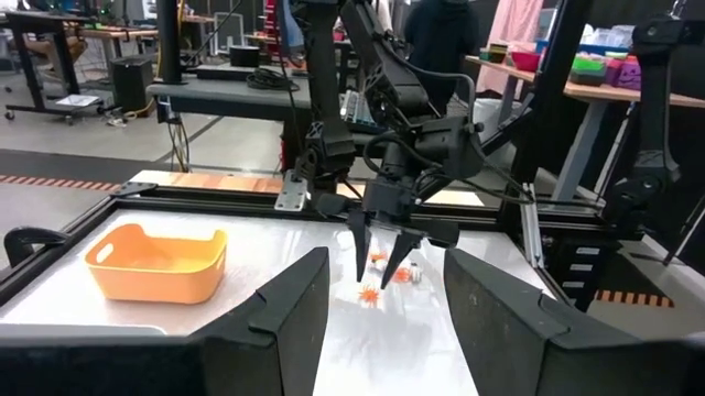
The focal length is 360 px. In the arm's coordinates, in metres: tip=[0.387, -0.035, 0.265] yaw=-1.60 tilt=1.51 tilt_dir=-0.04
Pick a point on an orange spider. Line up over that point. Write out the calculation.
Orange spider: at (370, 293)
Spot straight below the gripper: below the image
Gap right in the image ≈ 0.035 m
Gap up in the image ≈ 0.311 m
Image right, in the arm's axes = (cos(yaw), sin(yaw)) = (cos(-1.60), sin(-1.60)) = (-0.029, -1.000)
Image up, in the arm's axes = (-sin(yaw), cos(yaw)) = (1.000, -0.029)
Move = gap right · image right + gap up · image up = 0.035 · (-0.029, -1.000) + 0.311 · (1.000, -0.029) = (0.310, -0.044) m
Goal = tip + move = (0.387, -0.035) + (0.310, -0.044) = (0.697, -0.079) m
Length of the move = √(0.310² + (-0.044)²) = 0.313 m
Lined up already (within 0.02 m)? 0.313 ≥ 0.02, so no
